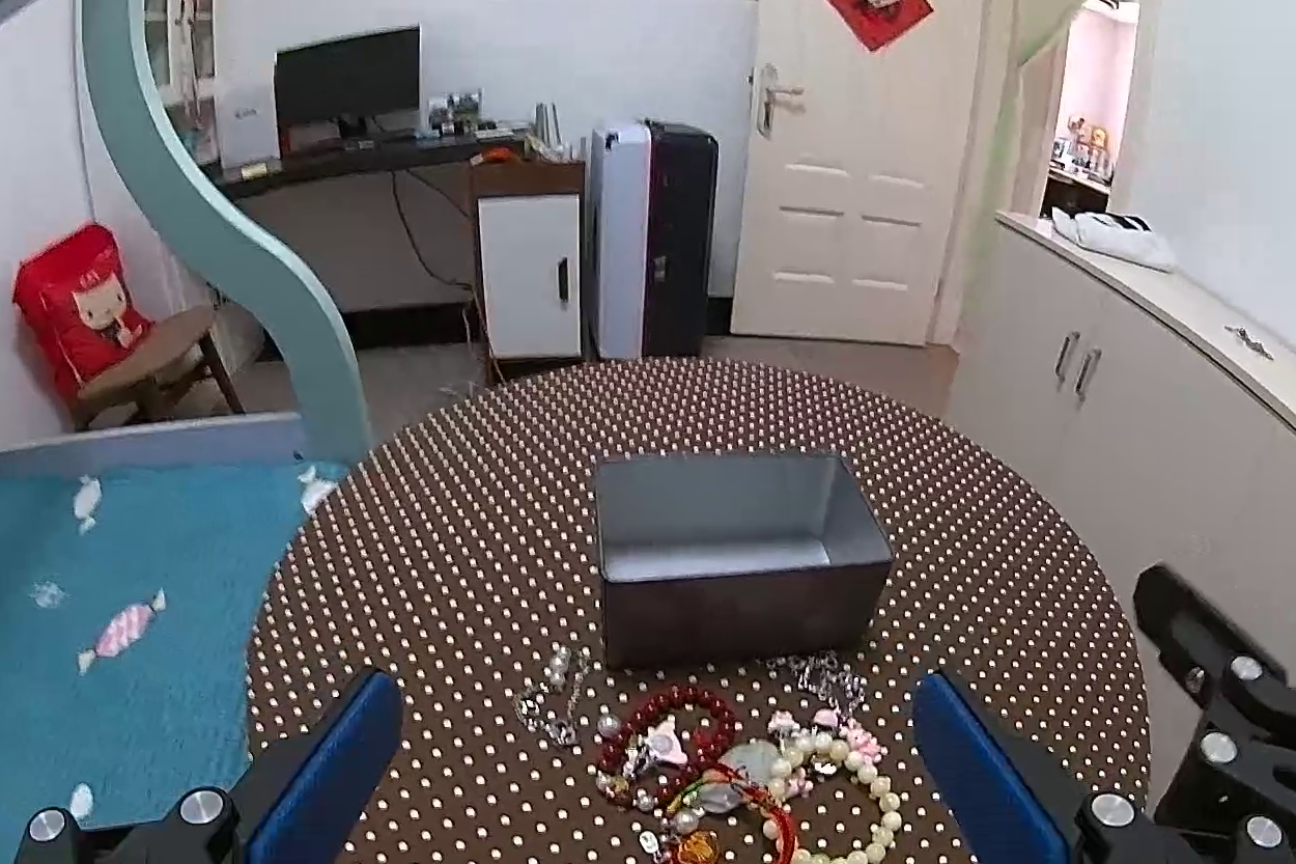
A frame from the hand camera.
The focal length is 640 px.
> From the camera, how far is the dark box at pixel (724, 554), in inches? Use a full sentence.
Looking through the camera, the dark box at pixel (724, 554) is about 15 inches away.
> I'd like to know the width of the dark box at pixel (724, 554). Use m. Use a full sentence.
The dark box at pixel (724, 554) measures 0.11 meters across.
